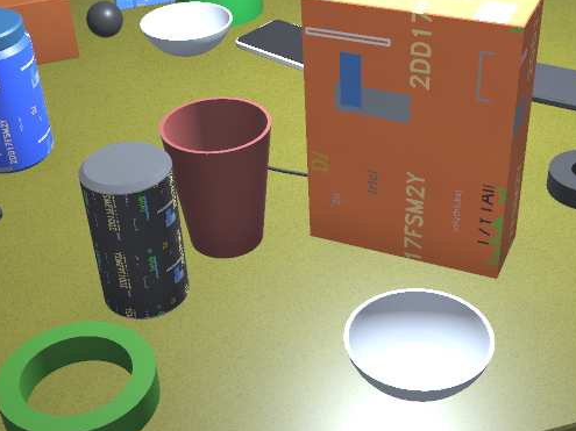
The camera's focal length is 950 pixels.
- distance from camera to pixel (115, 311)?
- 72.1cm.
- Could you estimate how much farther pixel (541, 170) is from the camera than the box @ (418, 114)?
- 17.5cm.
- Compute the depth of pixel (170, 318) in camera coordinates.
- 72.1cm.
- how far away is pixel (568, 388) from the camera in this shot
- 64.4cm.
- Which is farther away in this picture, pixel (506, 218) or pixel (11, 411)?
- Pixel (506, 218).
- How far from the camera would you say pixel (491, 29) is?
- 62.9cm.
